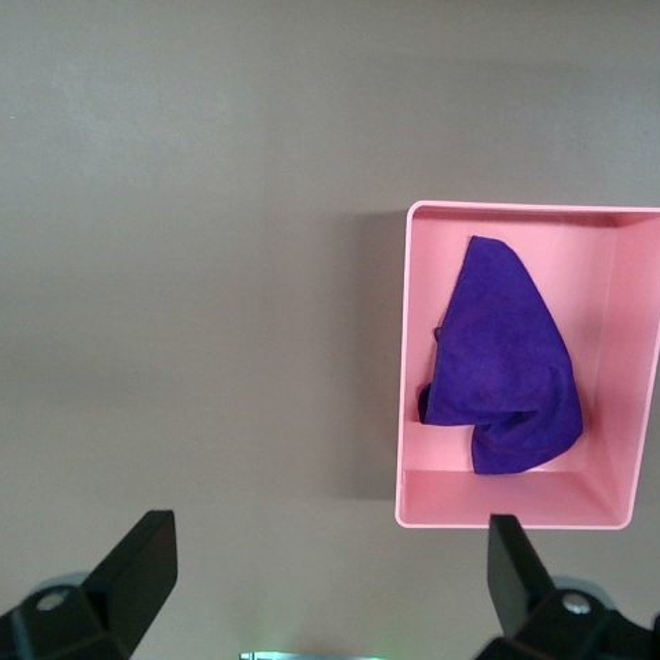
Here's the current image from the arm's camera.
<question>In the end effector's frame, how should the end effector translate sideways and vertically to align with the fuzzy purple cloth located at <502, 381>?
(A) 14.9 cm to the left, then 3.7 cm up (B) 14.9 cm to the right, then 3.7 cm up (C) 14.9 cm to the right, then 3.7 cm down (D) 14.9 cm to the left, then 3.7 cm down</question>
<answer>(C) 14.9 cm to the right, then 3.7 cm down</answer>
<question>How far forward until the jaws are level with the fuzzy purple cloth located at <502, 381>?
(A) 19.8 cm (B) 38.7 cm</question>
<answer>(B) 38.7 cm</answer>
